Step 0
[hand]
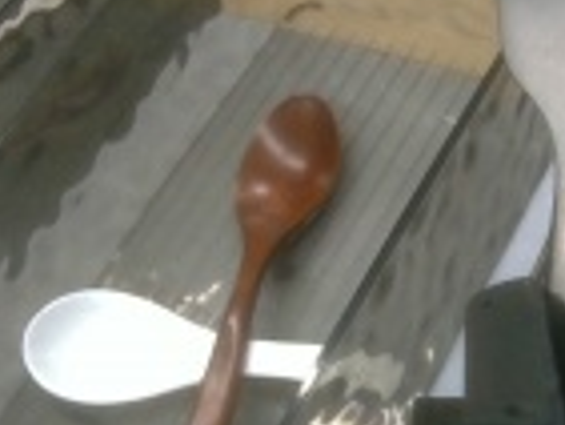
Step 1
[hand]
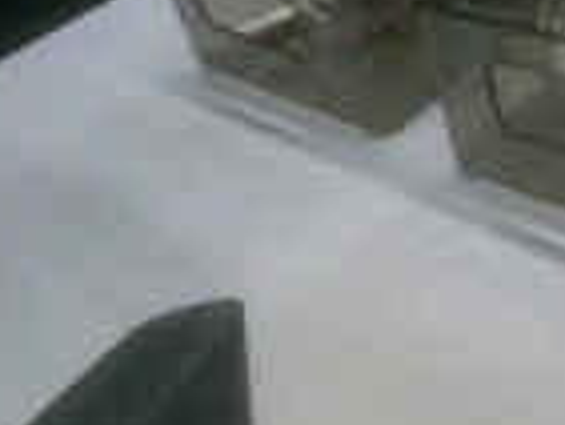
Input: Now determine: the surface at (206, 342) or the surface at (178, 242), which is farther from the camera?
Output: surface at (178, 242)
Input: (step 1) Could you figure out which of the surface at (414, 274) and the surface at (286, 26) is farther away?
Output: surface at (286, 26)
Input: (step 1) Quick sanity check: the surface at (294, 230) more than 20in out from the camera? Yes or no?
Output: No.
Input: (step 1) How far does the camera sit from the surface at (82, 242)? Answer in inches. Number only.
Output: 15.9
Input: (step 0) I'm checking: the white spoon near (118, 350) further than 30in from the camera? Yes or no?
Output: No.
